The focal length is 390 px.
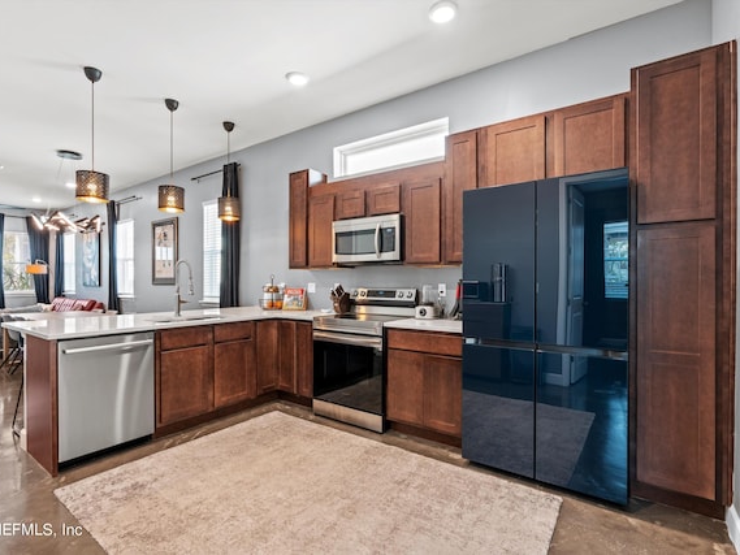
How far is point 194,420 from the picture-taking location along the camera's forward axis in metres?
3.26

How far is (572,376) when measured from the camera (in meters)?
2.28

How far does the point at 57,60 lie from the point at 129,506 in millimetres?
3350

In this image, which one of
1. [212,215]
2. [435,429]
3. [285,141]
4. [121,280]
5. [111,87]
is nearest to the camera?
[435,429]

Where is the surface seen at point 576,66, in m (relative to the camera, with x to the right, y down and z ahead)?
(1.54, -1.58, 2.98)

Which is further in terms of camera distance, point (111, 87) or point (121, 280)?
point (121, 280)

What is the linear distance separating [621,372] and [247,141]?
4622mm

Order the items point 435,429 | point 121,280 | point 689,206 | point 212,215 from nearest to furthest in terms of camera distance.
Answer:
point 689,206 → point 435,429 → point 212,215 → point 121,280

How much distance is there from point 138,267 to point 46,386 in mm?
5015

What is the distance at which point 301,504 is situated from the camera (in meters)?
2.14

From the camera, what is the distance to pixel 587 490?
2.24 metres

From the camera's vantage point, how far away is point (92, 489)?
225 centimetres

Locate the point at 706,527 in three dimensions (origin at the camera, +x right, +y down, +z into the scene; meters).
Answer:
(1.70, 1.26, 2.04)

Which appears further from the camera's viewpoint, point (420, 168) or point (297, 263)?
point (297, 263)

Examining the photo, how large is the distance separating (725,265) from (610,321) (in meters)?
0.58

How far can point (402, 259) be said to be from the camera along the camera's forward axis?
345 cm

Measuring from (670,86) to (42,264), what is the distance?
1092 centimetres

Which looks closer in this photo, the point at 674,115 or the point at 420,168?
the point at 674,115

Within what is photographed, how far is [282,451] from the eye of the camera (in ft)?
9.17

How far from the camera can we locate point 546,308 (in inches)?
92.6

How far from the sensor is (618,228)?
219 centimetres

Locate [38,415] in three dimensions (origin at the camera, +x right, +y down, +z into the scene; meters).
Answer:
(-2.26, 0.94, 2.57)

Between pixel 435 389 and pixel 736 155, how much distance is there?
2159mm
